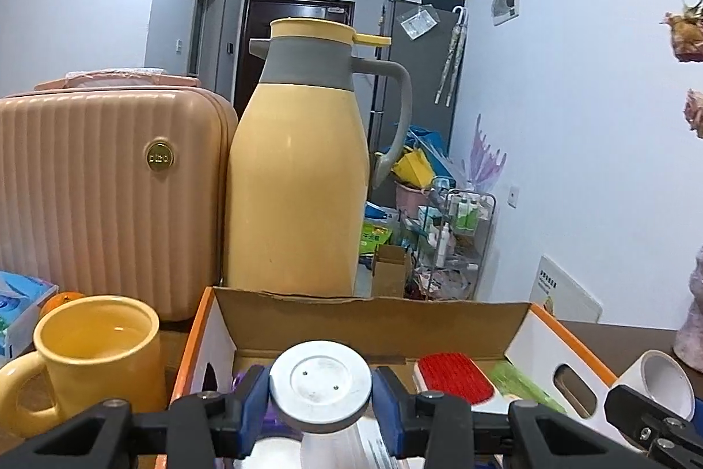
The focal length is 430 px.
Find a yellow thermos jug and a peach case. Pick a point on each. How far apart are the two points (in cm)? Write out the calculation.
Yellow thermos jug: at (300, 175), depth ~ 37.2 cm
Peach case: at (93, 198), depth ~ 36.9 cm
Offset in the image plane ~ 20.2 cm
Depth offset = 37.2 - 36.9 = 0.3 cm
Distance = sqrt(offset in the image plane**2 + depth offset**2) = sqrt(20.2**2 + 0.3**2) = 20.2 cm
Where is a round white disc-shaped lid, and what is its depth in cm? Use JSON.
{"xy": [320, 386], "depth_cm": 14.4}
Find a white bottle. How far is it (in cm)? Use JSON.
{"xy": [352, 454], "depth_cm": 22.2}
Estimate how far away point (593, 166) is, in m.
1.12
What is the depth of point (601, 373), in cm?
30.2
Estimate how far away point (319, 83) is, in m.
0.36
